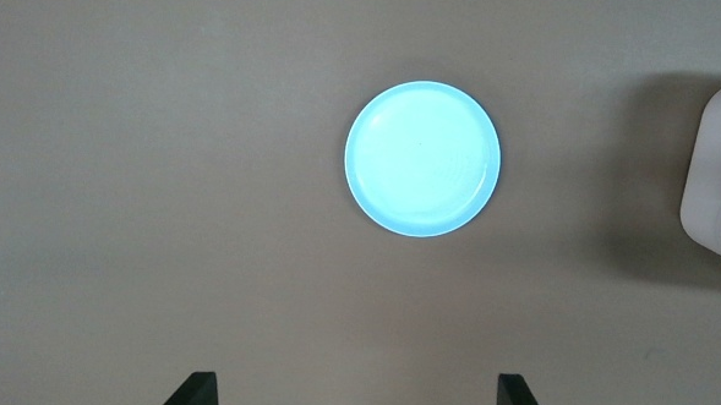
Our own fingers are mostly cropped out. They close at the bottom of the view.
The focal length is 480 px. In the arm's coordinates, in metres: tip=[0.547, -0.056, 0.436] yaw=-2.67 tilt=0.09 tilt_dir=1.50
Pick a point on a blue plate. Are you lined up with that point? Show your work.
Blue plate: at (422, 149)
Where the gripper would land: (396, 212)
Offset right in the picture ≈ 0.034 m
Offset up in the picture ≈ 0.078 m
Picture right, in the arm's axes = (cos(yaw), sin(yaw)) = (cos(-2.67), sin(-2.67)) = (-0.891, -0.454)
Picture up, in the arm's axes = (-sin(yaw), cos(yaw)) = (0.454, -0.891)
Move = offset right × picture right + offset up × picture up = 0.034 × (-0.891, -0.454) + 0.078 × (0.454, -0.891) = (0.005, -0.085) m
New position = tip + move = (0.547, -0.056) + (0.005, -0.085) = (0.552, -0.141) m
Length of the move = √(0.005² + (-0.085)²) = 0.085 m
Lined up (within 0.02 m)? 0.085 ≥ 0.02, so no
